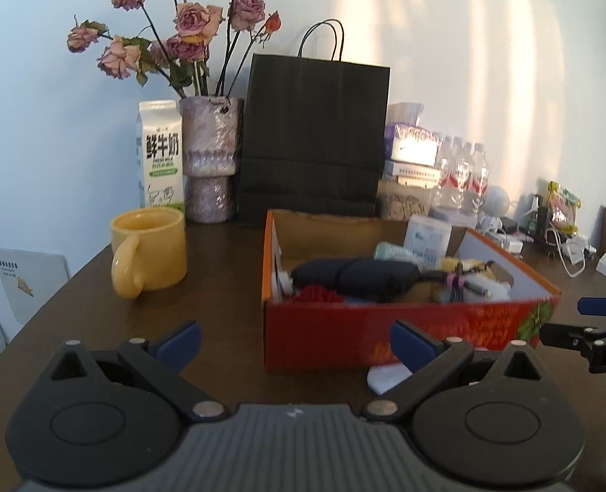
Prompt: What distance is pixel [180, 155] from the camera at? Roughly is fine.
Response: about 47 centimetres

Prompt: How far back from the lens is pixel [425, 464]? Roughly is fine.
Response: about 4 centimetres

Prompt: Quick sanity check: pixel [315, 126] more than 40 centimetres out from the camera? Yes or no?
Response: yes

Prompt: What is the distance between the camera and pixel [325, 202]? Roughly is fine.
Response: about 56 centimetres

Prompt: Find the real distance, not the image one, between pixel [506, 241] and pixel [425, 464]. Roughly is fine.
Response: about 70 centimetres

Prompt: What's the z-distance of pixel [329, 337] from the camera? Roughly is fine.
Response: about 22 centimetres

Prompt: what's the real distance pixel [196, 50] to pixel [315, 126]
Roughly is fine.
Response: about 25 centimetres

